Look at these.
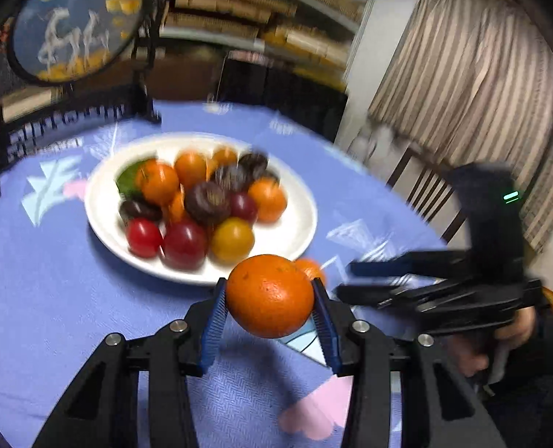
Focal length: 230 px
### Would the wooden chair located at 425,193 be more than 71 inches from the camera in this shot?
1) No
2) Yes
1

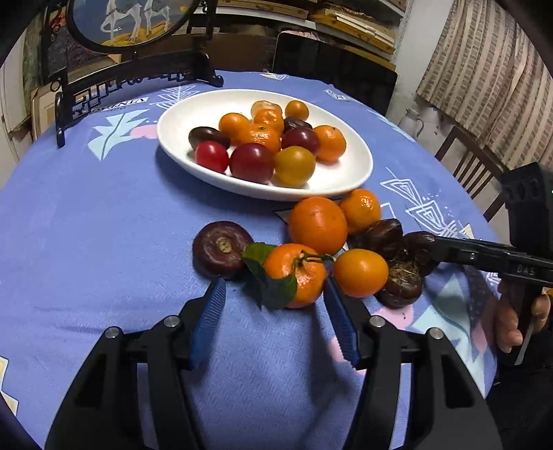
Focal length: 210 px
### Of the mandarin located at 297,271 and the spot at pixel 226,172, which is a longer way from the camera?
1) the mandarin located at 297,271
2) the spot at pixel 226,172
2

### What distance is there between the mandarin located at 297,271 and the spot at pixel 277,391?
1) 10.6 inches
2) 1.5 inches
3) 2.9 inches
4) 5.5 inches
3

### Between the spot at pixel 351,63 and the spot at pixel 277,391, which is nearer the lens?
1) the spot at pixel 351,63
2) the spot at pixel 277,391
2

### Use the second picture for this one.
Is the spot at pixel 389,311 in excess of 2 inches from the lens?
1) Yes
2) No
1

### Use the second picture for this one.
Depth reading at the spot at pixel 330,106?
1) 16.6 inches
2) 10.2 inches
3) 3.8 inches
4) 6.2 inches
1

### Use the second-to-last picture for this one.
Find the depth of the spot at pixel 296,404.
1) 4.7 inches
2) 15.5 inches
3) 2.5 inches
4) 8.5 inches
1

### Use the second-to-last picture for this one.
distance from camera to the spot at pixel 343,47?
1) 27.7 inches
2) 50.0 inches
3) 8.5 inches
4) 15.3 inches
2

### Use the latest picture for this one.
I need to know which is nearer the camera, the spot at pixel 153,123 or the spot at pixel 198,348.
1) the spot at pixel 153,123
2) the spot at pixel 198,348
2

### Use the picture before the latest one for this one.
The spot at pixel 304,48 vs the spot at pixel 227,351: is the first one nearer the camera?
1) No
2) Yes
1

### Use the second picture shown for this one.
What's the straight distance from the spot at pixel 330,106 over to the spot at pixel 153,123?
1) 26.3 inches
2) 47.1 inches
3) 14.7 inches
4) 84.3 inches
3

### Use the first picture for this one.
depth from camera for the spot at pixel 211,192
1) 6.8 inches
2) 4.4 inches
1

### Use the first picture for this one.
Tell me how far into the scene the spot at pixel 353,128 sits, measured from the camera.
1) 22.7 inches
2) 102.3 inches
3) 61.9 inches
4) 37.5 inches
3

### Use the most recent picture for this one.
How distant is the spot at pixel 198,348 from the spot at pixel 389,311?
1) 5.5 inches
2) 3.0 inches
1

